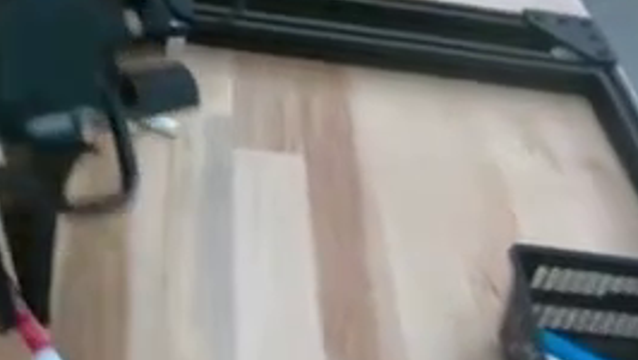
The spot at pixel <303, 133> is at a depth of 20 in.
Measured from the camera, the spot at pixel <229, 226> is 17 in away.
From where the picture was taken, the spot at pixel <464, 154> is about 21 in away.
Comparing the spot at pixel <310, 49> and the spot at pixel <219, 166>, the more distant object is the spot at pixel <310, 49>.
